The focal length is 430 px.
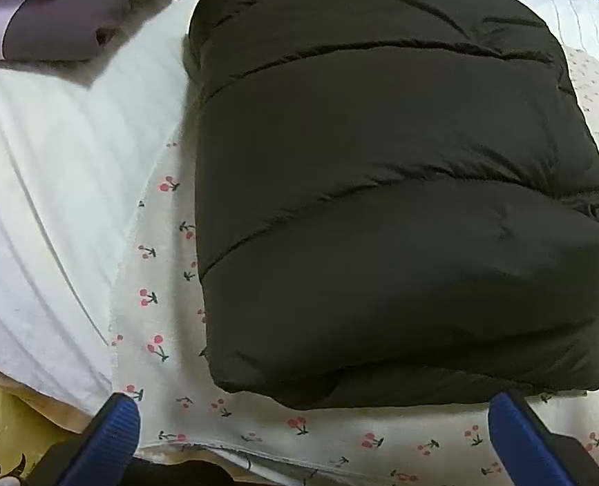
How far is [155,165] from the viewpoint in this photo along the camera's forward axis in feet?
1.018

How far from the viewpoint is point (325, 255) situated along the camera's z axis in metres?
0.162

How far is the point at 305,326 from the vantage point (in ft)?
0.521

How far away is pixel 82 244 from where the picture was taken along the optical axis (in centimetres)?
26.1

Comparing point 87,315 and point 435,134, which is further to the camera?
point 87,315

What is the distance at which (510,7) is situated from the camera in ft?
0.833

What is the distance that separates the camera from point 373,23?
0.231 meters

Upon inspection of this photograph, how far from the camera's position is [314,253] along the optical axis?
165mm

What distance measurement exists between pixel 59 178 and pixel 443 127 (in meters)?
0.242

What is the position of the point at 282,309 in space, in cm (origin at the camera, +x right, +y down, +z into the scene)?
(-0.7, 2.6, 16.2)

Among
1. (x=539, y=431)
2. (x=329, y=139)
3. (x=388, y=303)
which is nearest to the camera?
(x=539, y=431)

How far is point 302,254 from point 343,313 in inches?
1.11

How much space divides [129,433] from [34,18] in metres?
0.290

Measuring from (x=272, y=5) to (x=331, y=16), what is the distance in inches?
2.19

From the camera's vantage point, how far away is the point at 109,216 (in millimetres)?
276

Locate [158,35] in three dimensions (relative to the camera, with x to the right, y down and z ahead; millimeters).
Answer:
(-135, -200, 358)

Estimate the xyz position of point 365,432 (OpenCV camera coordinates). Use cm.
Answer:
(4.1, 11.7, 24.3)

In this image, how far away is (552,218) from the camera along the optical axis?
155 mm

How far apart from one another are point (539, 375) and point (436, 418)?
2.74 inches

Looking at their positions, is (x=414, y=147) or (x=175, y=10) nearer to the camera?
(x=414, y=147)

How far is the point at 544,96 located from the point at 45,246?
322 mm

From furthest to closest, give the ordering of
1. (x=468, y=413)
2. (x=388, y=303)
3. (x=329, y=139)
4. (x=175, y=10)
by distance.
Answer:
(x=175, y=10)
(x=468, y=413)
(x=329, y=139)
(x=388, y=303)

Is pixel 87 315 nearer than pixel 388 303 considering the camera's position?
No
